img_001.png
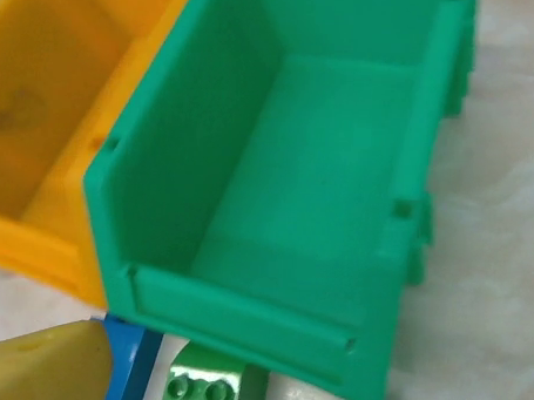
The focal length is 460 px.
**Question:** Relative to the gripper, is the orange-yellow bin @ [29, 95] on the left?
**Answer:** Yes

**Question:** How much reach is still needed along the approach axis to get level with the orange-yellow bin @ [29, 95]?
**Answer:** Close to 18.4 cm.

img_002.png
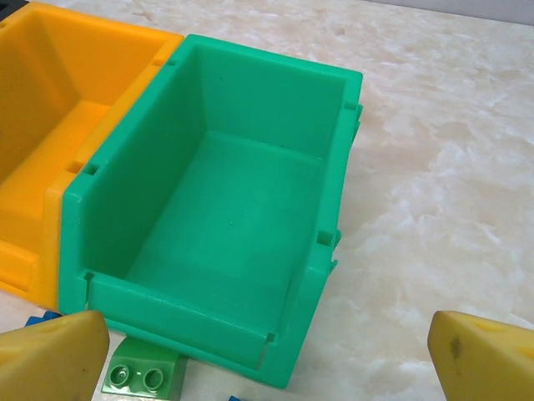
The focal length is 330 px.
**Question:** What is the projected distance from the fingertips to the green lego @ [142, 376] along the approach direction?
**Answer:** Around 3.5 cm to go.

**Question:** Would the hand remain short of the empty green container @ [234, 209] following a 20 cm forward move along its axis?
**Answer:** No

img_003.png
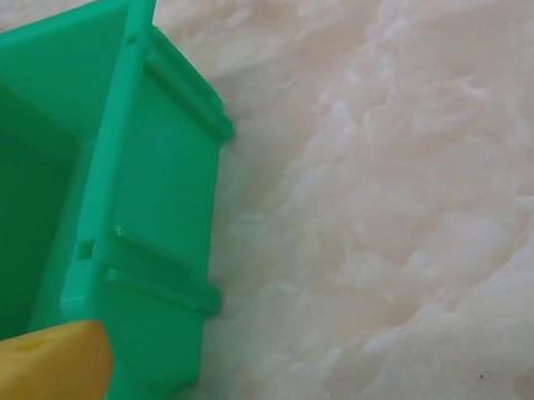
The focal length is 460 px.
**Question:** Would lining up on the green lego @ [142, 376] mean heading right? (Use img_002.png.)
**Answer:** No

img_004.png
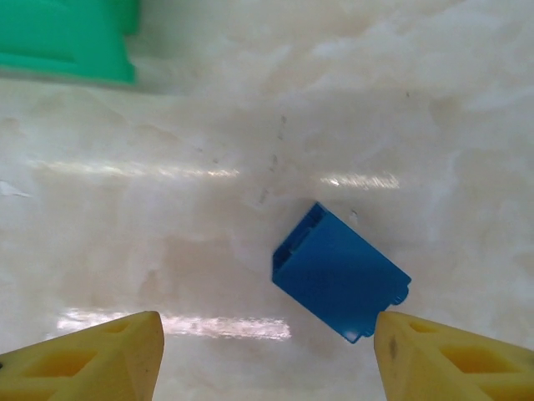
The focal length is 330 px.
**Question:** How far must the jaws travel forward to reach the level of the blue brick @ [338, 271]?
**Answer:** 2.2 cm forward.

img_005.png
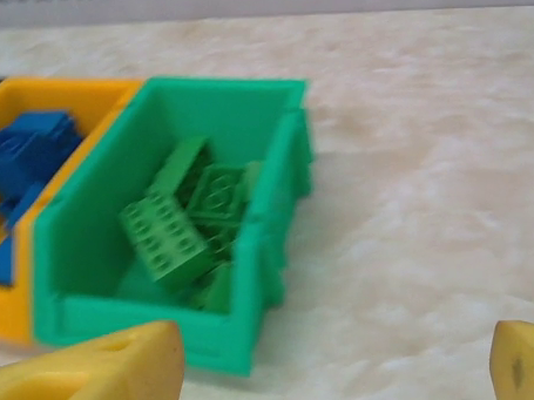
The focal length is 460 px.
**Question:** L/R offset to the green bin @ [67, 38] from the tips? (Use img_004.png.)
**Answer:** Approximately 6.1 cm left.

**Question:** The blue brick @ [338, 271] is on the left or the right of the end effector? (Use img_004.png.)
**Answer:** Going by the photo, right.

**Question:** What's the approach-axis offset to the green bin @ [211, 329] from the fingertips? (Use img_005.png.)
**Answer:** Approximately 10.1 cm.

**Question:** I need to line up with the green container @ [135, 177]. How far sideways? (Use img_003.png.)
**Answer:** Roughly 7.4 cm left.

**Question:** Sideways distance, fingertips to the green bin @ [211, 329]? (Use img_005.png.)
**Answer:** Maybe 6.1 cm left.

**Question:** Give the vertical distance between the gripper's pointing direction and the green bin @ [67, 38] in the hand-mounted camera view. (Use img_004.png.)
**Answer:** Jog 7.5 cm up.

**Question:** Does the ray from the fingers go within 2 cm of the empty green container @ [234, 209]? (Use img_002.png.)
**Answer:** No

